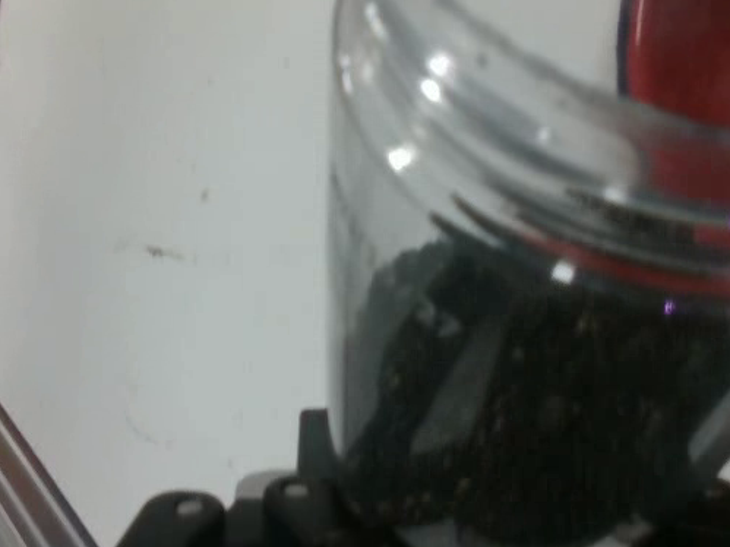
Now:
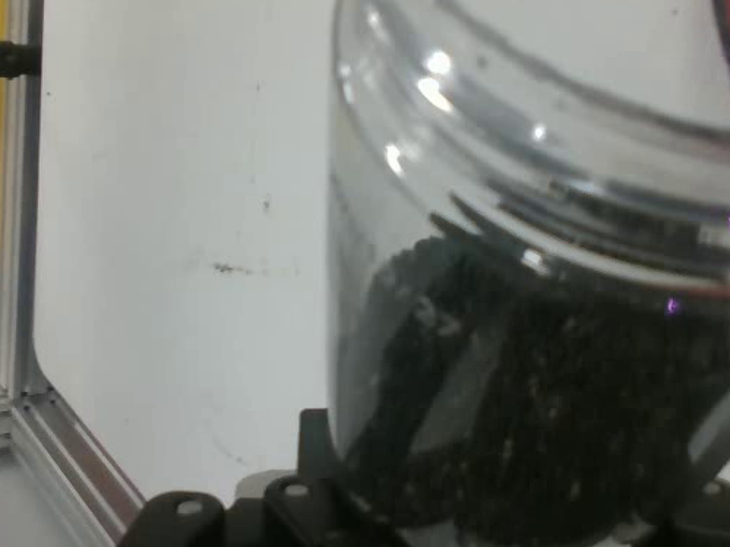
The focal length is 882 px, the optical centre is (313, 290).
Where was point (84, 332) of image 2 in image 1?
[5, 304]
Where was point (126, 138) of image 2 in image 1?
[72, 115]
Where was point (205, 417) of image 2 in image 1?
[120, 397]
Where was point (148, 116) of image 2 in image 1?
[97, 96]
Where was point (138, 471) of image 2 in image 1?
[44, 447]
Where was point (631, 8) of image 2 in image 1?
[559, 50]
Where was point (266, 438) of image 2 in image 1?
[179, 421]
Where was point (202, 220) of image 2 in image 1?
[140, 203]
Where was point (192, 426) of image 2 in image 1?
[105, 405]
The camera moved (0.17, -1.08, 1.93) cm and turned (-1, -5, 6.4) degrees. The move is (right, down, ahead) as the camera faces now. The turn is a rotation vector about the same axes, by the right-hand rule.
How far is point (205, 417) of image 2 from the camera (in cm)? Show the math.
Match in image 1: (120, 397)
Lens distortion: small
Without the rotation = (120, 397) rotated by (1, 5, -6.4) degrees = (211, 396)
Parallax in y = 396 − 417 = -21 px
Pixels from centre = 396 − 290 = 106 px
Depth = (focal length × move down − pixels from centre × move ahead) / parallax = (882 × (-1.08) − 106 × 1.93) / (-21) = (-952.56 − 204.58) / (-21) = -1157.14 / (-21) = 55.1 cm
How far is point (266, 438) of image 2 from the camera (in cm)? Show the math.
Match in image 1: (179, 421)
Lens distortion: small
Without the rotation = (179, 421) rotated by (1, 5, -6.4) degrees = (271, 414)
Parallax in y = 414 − 438 = -24 px
Pixels from centre = 414 − 290 = 124 px
Depth = (focal length × move down − pixels from centre × move ahead) / parallax = (882 × (-1.08) − 124 × 1.93) / (-24) = (-952.56 − 239.32) / (-24) = -1191.88 / (-24) = 49.7 cm
